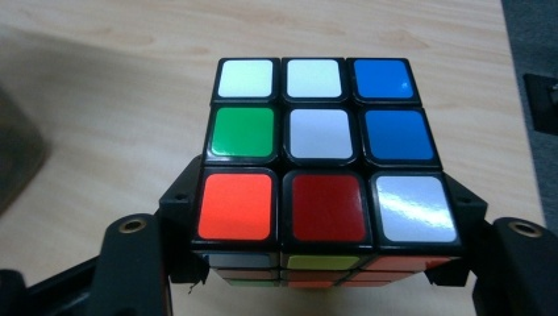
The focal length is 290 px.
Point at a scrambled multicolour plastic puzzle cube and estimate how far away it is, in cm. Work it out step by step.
Pixel: (323, 158)
Edge pixels: (202, 172), (442, 172)
Size in the image = 442 − 202 = 240 px
Real size ≈ 5.4 cm
Depth = focal length × real size ÷ size in the image = 290 × 5.4 ÷ 240 = 6.5 cm
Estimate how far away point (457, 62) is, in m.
0.22
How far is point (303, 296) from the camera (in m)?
0.13
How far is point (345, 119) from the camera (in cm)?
7.2
